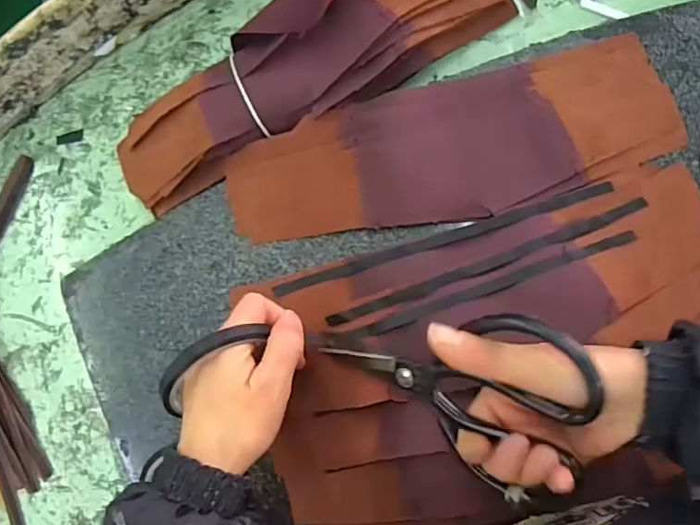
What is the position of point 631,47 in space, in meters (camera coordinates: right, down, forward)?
(0.209, -0.171, 0.370)

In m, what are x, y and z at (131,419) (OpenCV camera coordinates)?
(-0.176, 0.122, 0.420)

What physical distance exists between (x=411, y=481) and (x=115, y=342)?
256 millimetres

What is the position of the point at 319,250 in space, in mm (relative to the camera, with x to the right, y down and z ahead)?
(-21, -9, 404)

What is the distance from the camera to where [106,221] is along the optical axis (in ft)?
1.556

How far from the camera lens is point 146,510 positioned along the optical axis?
0.879 feet

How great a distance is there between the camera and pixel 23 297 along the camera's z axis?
487 millimetres

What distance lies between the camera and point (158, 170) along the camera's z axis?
16.75 inches

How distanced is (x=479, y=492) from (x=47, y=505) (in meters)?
0.411

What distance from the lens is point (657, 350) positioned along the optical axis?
10.05 inches

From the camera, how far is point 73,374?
1.534 feet

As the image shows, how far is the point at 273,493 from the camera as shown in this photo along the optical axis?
15.40 inches

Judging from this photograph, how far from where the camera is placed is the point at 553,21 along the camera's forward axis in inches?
16.32

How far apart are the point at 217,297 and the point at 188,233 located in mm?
56

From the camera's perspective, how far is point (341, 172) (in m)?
0.394
